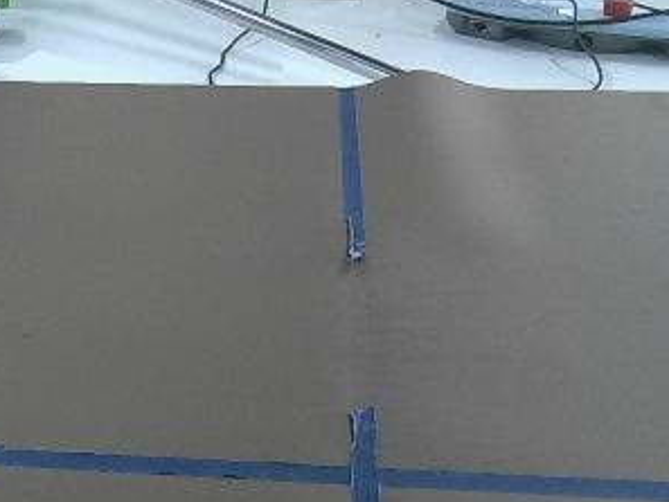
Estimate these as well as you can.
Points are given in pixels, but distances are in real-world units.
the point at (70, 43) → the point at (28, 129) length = 51.0 centimetres
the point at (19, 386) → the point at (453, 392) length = 17.4 centimetres
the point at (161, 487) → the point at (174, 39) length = 86.1 centimetres
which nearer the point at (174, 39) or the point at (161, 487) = The point at (161, 487)
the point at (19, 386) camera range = 40.8 centimetres
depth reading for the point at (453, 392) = 42.1 centimetres
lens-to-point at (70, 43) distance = 112.9 centimetres
